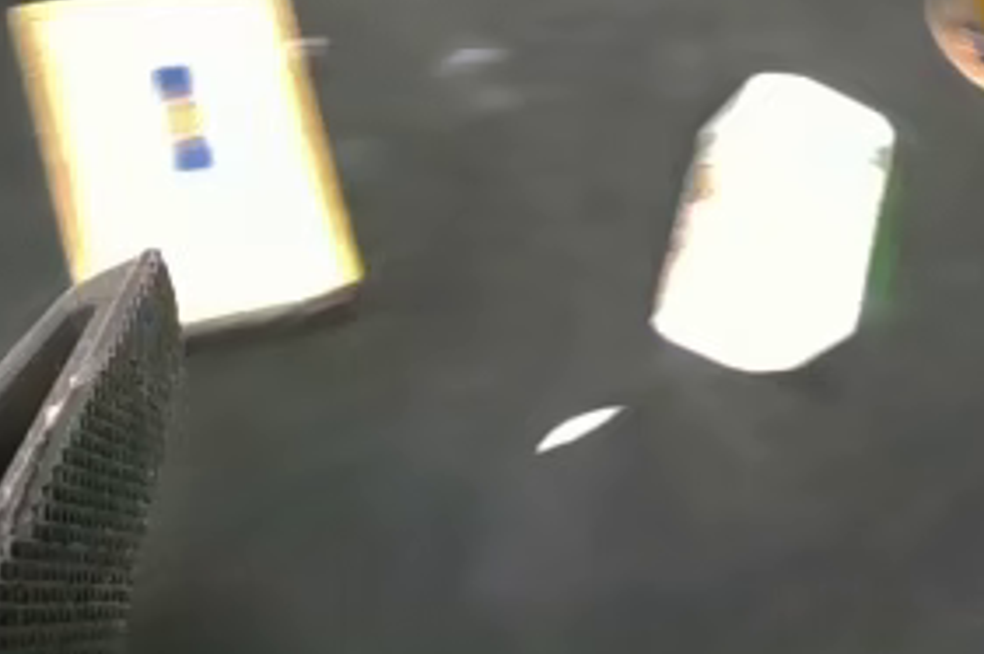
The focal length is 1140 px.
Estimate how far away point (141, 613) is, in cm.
27.4
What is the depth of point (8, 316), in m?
0.289
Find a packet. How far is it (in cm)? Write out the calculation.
Location: (782, 215)
Edge pixels: (741, 368), (817, 80)
Size in pixels = sqrt((817 - 741)^2 + (368 - 80)^2) = 298 px
Real size: about 9.3 cm
Depth = focal length * real size / size in pixels = 1140 * 9.3 / 298 = 35.6 cm
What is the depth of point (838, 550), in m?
0.342
